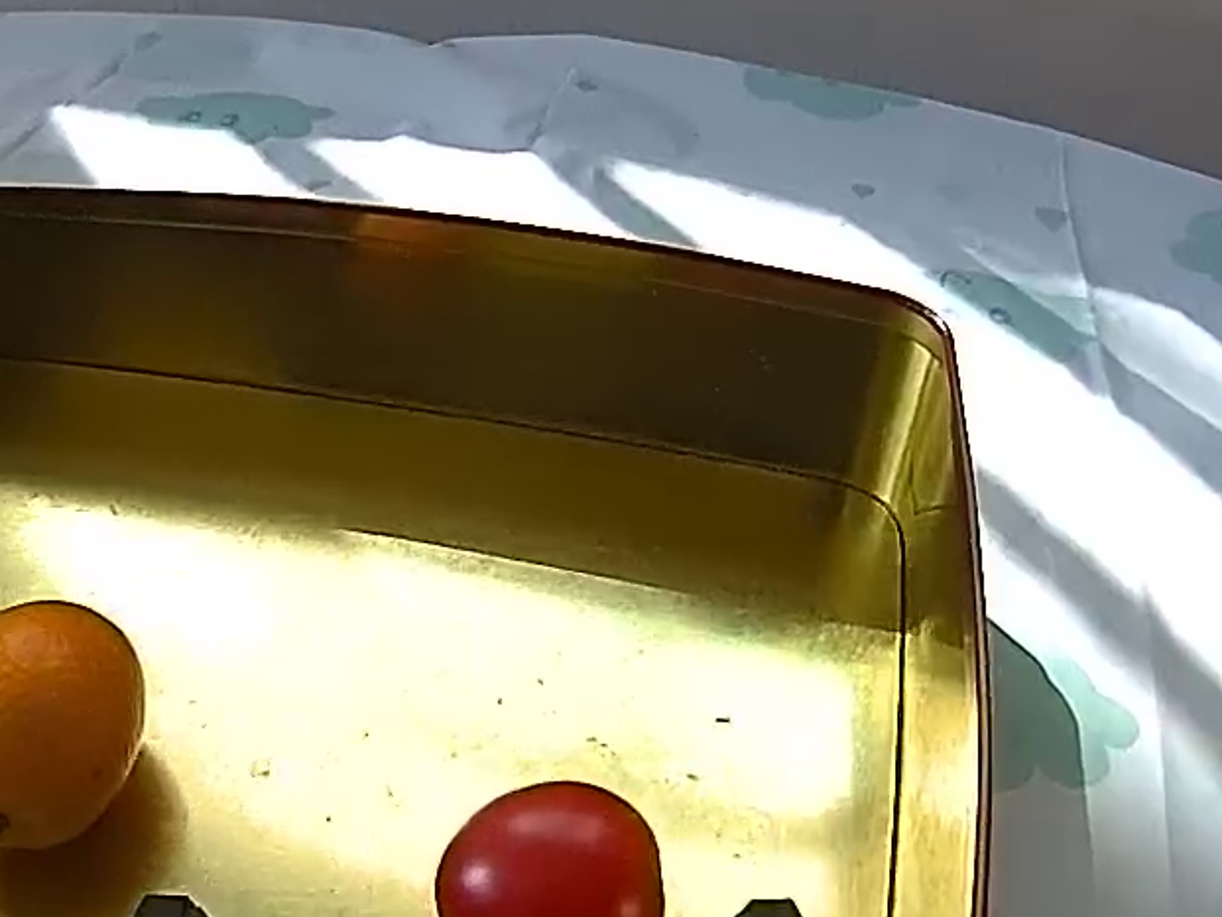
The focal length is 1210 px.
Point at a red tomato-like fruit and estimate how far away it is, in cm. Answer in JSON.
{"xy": [553, 910], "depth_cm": 15.5}
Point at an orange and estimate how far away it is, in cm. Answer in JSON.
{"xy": [30, 733], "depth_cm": 17.1}
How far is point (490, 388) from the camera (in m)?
0.249
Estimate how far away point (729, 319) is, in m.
0.220
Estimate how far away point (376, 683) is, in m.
0.211
